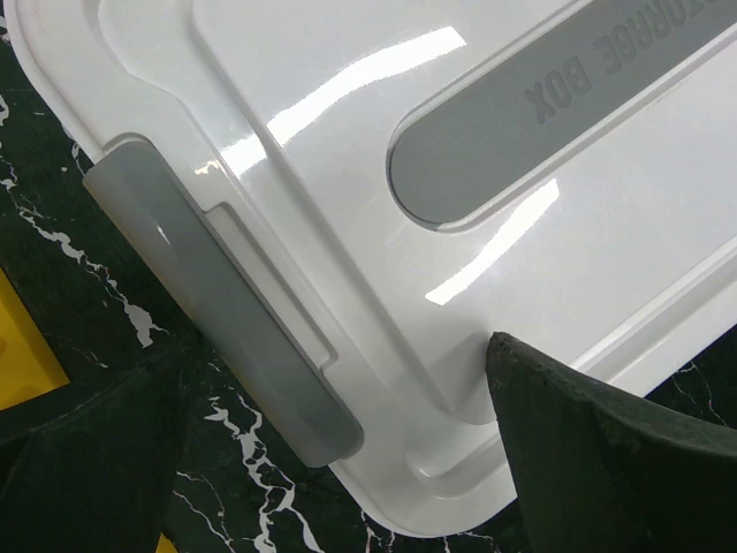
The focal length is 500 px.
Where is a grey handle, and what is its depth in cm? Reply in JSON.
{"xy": [134, 184], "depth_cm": 13.0}
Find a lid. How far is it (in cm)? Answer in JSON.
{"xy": [544, 169], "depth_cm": 15.9}
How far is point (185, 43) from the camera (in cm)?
13.4
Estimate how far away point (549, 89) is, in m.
0.156
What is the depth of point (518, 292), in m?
0.162
